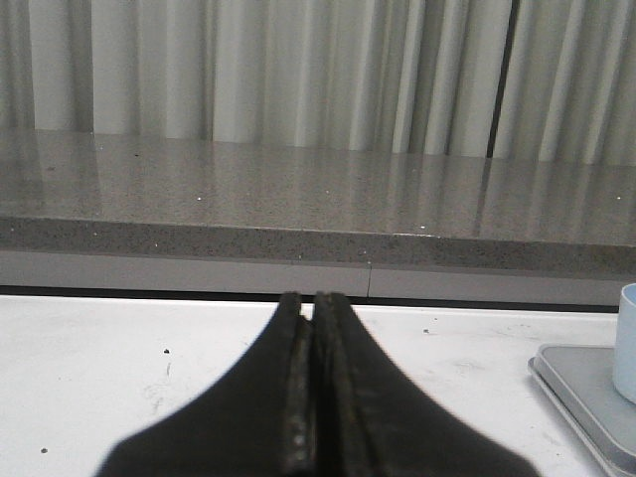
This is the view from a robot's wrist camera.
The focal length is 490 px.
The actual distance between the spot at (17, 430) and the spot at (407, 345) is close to 14.1 inches.
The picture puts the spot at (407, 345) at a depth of 20.6 inches.
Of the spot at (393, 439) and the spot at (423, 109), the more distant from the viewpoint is the spot at (423, 109).
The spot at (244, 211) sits 24.8 inches from the camera.
